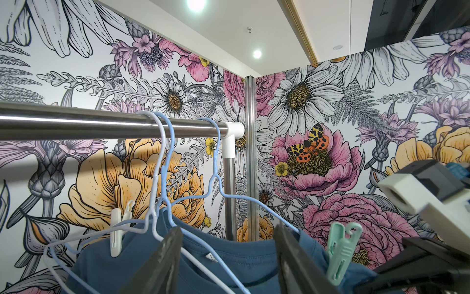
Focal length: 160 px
(1) The dark navy cloth t-shirt at column 257, row 271 is where the pale clothespin at column 118, row 241 has to end up. Which way does it move, left or right?
Solution: right
(2) To reach where the pale clothespin at column 118, row 241 sits, must the mint green clothespin at column 340, row 245 move closer to the camera or farther from the camera?
Solution: farther
(3) Can you tell me if the dark navy cloth t-shirt at column 257, row 271 is right or left of the mint green clothespin at column 340, row 245 in this shot?
Solution: left
